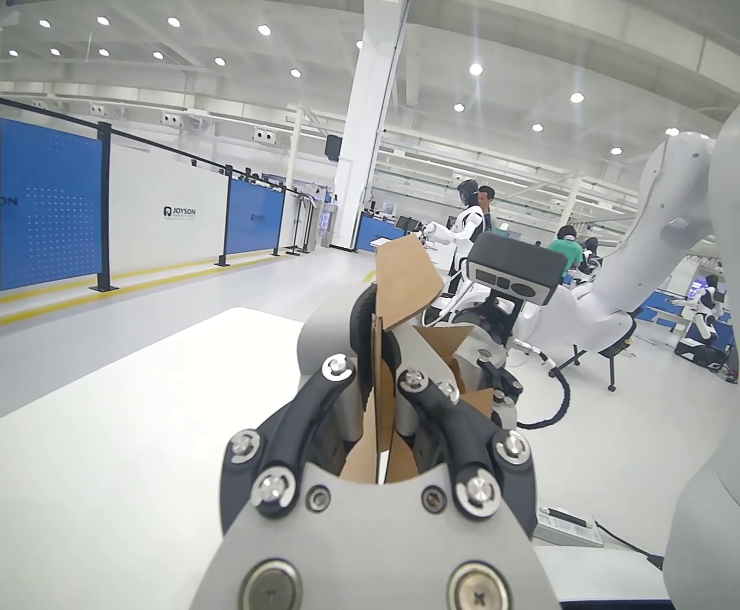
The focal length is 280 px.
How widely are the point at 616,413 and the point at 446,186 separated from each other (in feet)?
17.484

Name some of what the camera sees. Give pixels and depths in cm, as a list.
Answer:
- panel [377,346]: 10.9 cm

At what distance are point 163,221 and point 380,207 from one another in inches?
185.13

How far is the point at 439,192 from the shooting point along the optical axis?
239.25 inches

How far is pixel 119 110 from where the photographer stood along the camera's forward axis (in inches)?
182.05

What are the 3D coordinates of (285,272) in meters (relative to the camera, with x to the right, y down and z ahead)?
(-1.240, -0.440, 3.735)

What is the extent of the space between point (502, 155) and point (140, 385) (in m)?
6.719

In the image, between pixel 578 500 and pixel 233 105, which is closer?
pixel 578 500

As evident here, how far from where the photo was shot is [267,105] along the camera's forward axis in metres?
5.342

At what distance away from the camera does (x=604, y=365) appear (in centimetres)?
285.1

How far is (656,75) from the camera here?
3584 millimetres

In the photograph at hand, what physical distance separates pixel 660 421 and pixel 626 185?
17.720ft

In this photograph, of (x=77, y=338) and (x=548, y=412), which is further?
(x=548, y=412)

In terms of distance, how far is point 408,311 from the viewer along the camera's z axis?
0.108 m

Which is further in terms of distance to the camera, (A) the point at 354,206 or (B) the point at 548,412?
(A) the point at 354,206

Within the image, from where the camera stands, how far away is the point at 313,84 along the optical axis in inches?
203.88

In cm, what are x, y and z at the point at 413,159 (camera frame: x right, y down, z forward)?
(77.5, -320.7, 603.9)

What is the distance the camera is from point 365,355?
11.5 centimetres
